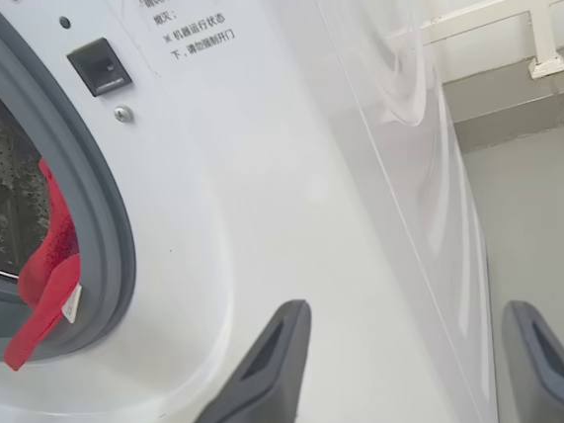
checking depth order, the washing machine at column 273, row 207 or the grey seal at column 96, row 207 nearer the camera? Return JSON.
Answer: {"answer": "washing machine"}
I'd like to know the distance between the washing machine at column 273, row 207 and the grey seal at column 96, row 207. Give it in millimeters. Return JSON.
Answer: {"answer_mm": 102}
Looking at this photo, what's the depth of point column 37, row 278? Give it in millimeters. Return JSON.
Answer: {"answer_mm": 350}
What depth would a depth sensor at the camera report for point column 150, row 250? Give it in millimeters. Return JSON.
Answer: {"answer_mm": 281}
Can you tell if point column 545, row 76 is closer to the camera than point column 41, row 70? Return JSON.
Answer: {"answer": false}
How much distance separates the camera from point column 480, row 244? Give it in millimeters. Return JSON.
Answer: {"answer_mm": 563}
